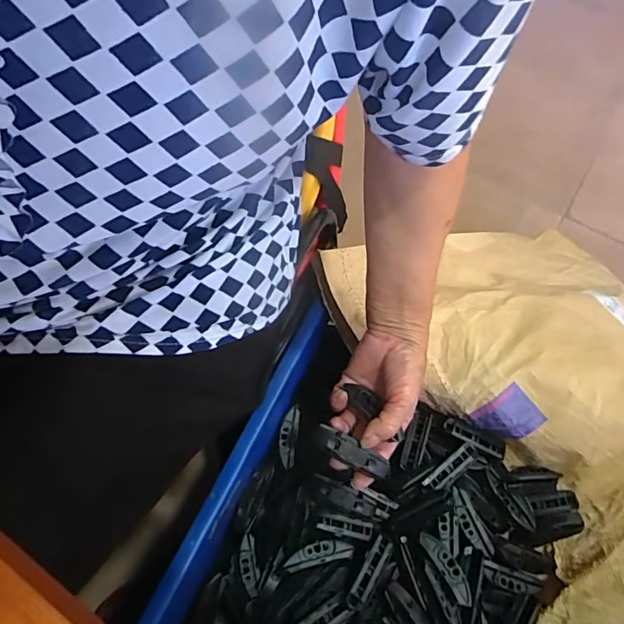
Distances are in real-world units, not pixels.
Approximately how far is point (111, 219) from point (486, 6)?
196mm

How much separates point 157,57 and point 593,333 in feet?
1.803

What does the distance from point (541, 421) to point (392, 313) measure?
0.213m

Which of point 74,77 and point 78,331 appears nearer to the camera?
point 74,77

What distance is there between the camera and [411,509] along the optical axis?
0.498 meters

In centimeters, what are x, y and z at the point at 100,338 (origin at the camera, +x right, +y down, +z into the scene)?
(-13.5, 1.7, 30.4)

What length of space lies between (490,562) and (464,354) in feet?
0.690

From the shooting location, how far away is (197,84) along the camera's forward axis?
0.626 feet

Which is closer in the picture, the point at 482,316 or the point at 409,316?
the point at 409,316

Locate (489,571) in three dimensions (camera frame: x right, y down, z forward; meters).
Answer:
(0.180, 0.262, 0.481)

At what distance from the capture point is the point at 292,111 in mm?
227

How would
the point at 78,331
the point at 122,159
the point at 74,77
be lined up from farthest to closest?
the point at 78,331, the point at 122,159, the point at 74,77

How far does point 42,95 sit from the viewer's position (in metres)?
0.188

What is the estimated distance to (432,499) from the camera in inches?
19.34

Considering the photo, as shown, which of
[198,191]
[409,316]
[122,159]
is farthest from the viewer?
[409,316]

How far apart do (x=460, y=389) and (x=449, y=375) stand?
1.8 centimetres

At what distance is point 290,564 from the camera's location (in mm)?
465

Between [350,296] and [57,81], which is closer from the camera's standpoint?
[57,81]

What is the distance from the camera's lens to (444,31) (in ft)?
0.667

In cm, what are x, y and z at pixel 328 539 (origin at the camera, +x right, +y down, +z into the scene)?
(1.6, 23.1, 48.2)

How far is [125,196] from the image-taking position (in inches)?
9.27

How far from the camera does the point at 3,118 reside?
190 mm

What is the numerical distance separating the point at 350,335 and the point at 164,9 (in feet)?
1.352
